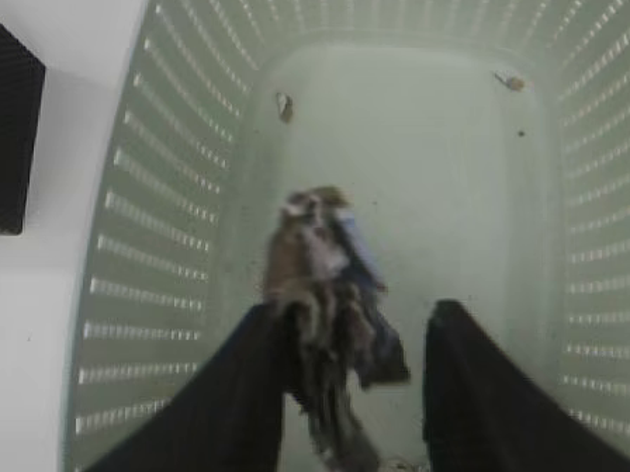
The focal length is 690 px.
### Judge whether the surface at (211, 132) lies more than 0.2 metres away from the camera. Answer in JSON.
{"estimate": true}

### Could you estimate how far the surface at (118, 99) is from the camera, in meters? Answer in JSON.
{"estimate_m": 0.184}

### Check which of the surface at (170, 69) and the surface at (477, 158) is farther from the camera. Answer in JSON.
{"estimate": "surface at (477, 158)"}

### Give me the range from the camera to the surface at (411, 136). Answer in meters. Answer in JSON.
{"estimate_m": 0.269}

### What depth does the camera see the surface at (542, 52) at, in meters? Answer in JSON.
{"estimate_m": 0.260}

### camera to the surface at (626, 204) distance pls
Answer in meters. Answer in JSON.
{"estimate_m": 0.215}

